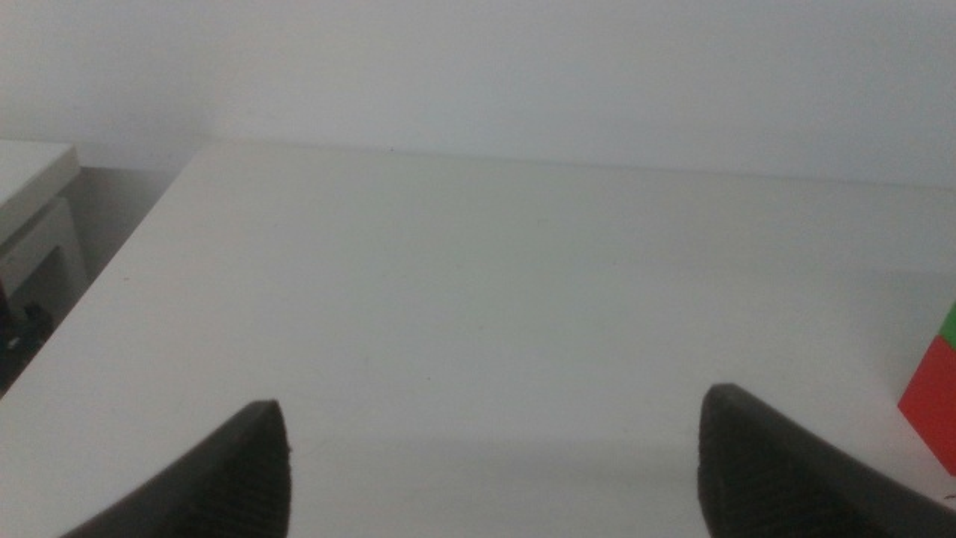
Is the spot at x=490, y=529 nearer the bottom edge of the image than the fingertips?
Yes.
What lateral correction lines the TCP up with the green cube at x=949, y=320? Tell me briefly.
9.0 inches right or so.
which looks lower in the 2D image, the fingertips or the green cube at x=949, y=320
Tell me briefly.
The fingertips are lower in the 2D image.
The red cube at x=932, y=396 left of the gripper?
No.
